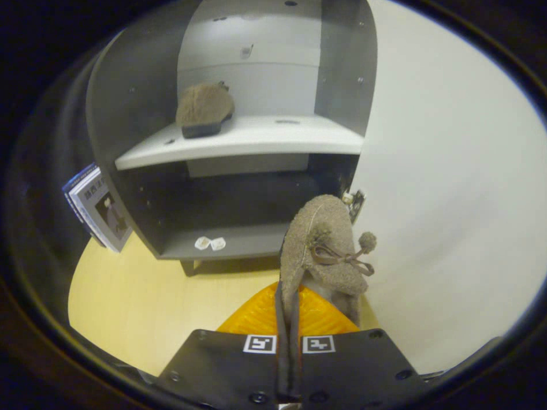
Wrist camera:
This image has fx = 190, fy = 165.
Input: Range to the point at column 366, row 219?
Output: 0.22 meters
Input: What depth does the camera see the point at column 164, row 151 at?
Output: 0.17 meters
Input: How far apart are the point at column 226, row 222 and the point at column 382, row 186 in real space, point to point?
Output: 0.27 meters
